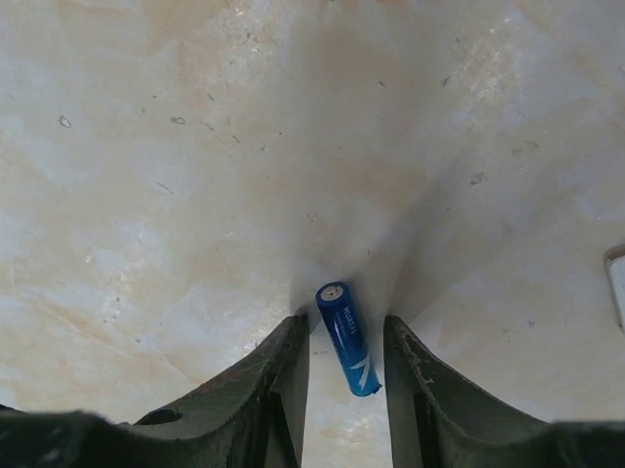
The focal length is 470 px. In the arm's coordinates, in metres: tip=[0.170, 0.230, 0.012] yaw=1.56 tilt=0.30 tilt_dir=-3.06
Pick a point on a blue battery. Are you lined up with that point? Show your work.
Blue battery: at (334, 294)
Where the gripper would land: (343, 324)
Offset right in the picture ≈ -0.002 m
Offset up in the picture ≈ 0.013 m
Picture right, in the arm's axes = (cos(yaw), sin(yaw)) = (cos(1.56), sin(1.56)) = (0.011, 1.000)
Picture up, in the arm's axes = (-sin(yaw), cos(yaw)) = (-1.000, 0.011)
Move = offset right × picture right + offset up × picture up = -0.002 × (0.011, 1.000) + 0.013 × (-1.000, 0.011) = (-0.013, -0.002) m
Goal = tip + move = (0.170, 0.230) + (-0.013, -0.002) = (0.157, 0.228) m
Distance to move = √((-0.013)² + (-0.002)²) = 0.013 m
Lined up (within 0.02 m)? 0.013 < 0.02, so yes
